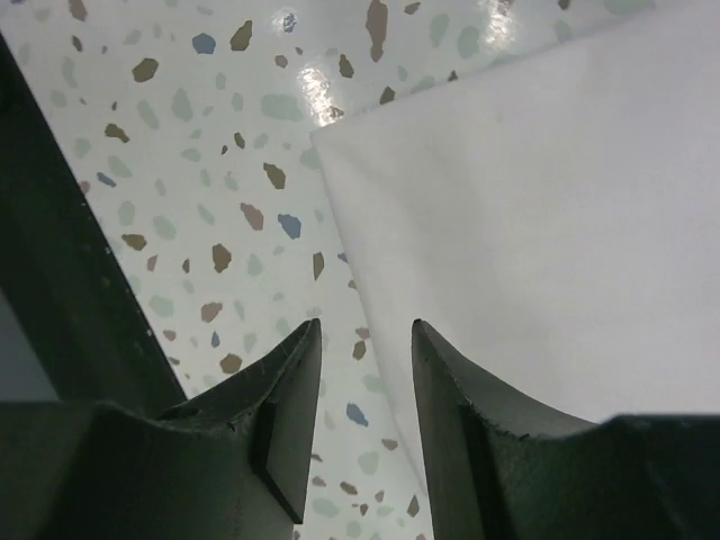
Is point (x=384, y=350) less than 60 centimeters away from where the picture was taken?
yep
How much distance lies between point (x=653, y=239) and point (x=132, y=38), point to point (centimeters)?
The distance is about 33.2 centimeters.
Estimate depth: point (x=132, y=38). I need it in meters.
0.278 meters.
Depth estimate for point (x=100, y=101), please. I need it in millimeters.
I'd estimate 294 millimeters.
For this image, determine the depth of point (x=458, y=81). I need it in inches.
I'd estimate 9.4 inches.
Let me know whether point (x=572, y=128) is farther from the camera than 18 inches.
nope
